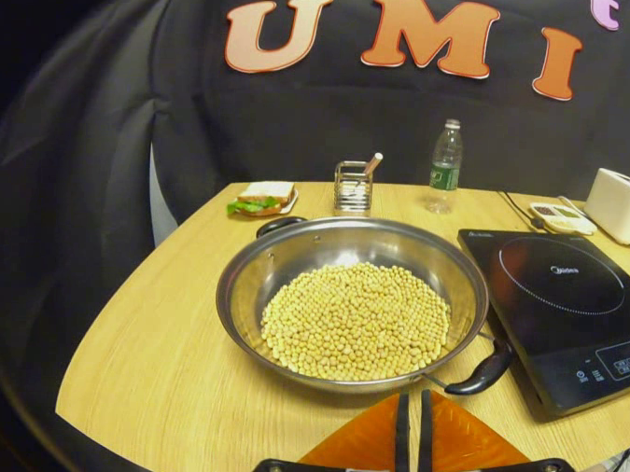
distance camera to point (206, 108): 83.7 centimetres
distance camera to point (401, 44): 64.1 centimetres
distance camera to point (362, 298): 33.9 centimetres
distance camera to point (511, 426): 16.6 centimetres
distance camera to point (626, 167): 53.1 centimetres
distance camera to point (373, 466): 7.4 centimetres
